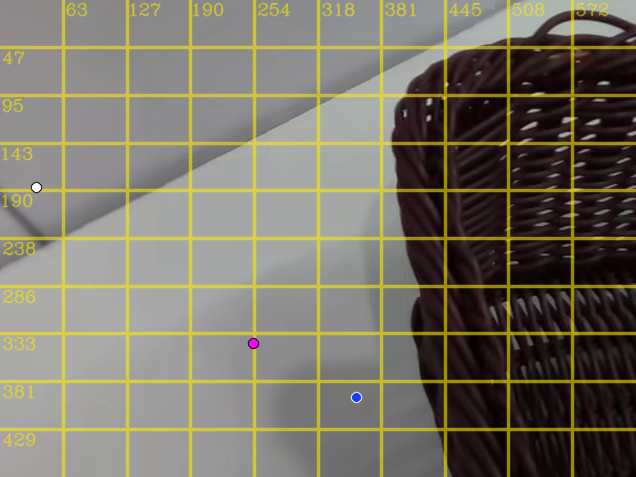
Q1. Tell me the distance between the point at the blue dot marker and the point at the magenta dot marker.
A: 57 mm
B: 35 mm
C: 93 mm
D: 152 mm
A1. A

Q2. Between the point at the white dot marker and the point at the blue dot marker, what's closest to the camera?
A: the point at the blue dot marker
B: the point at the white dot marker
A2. A

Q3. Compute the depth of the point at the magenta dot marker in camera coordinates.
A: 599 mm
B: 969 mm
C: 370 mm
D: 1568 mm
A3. C

